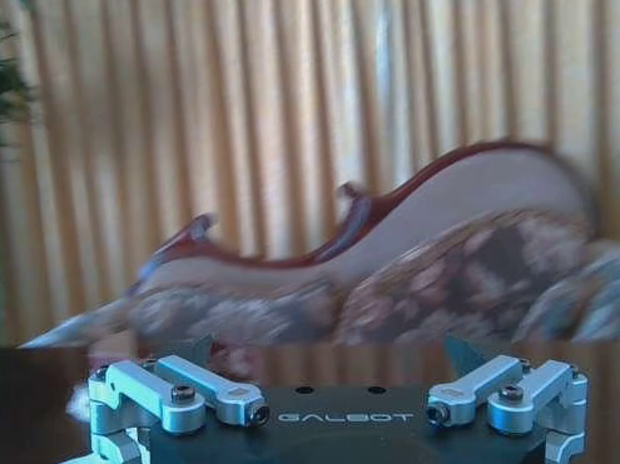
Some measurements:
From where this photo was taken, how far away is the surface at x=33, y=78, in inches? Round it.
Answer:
I'd say 96 inches.
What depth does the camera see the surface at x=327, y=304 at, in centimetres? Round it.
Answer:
157 centimetres or so.
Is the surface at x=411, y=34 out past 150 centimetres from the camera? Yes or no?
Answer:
Yes.
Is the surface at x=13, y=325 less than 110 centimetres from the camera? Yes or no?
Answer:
No.
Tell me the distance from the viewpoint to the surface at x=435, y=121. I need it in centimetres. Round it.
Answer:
It's roughly 220 centimetres from the lens.
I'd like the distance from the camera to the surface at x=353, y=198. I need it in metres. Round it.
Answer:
The camera is 1.77 metres from the surface at x=353, y=198.
